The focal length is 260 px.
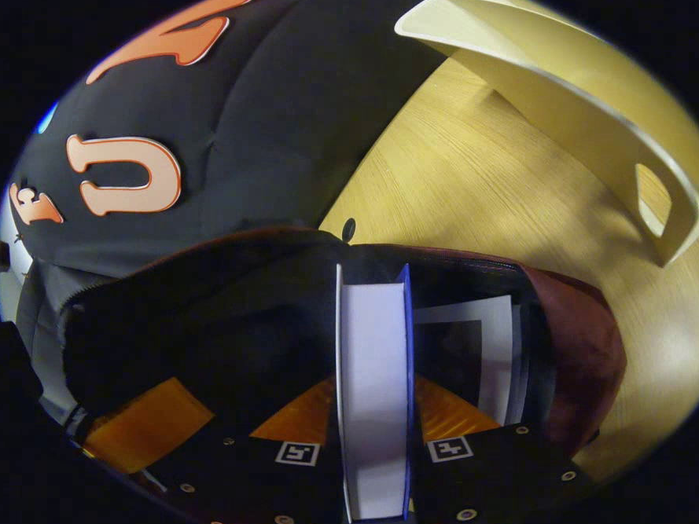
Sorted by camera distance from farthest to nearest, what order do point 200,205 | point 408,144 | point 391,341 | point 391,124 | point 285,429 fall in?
point 200,205, point 391,124, point 408,144, point 391,341, point 285,429

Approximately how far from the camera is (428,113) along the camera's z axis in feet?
1.126

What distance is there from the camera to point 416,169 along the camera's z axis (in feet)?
1.185

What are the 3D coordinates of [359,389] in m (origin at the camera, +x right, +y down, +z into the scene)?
(0.004, 0.065, 0.101)

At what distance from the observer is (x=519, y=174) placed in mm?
206

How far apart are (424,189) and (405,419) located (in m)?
0.328

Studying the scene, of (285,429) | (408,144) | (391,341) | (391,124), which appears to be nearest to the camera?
(285,429)

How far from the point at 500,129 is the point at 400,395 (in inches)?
12.67

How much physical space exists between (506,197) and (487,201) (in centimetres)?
2.6

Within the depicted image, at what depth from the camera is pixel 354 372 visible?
0.345 feet

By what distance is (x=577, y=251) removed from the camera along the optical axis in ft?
0.489

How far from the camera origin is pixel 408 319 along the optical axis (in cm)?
11.3

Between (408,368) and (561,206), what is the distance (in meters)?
0.210

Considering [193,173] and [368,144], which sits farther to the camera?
[368,144]

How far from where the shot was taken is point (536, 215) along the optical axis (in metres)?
0.189

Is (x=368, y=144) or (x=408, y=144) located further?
(x=368, y=144)

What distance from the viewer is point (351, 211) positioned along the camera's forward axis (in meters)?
0.532

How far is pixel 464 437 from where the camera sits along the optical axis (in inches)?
2.36

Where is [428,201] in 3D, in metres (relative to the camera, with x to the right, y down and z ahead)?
(0.108, -0.097, 0.331)

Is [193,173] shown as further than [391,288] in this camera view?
Yes

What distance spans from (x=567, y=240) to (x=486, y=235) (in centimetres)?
9.4

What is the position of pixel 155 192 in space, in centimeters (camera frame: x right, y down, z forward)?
(-42.1, -17.6, 40.5)

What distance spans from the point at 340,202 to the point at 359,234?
0.153 meters
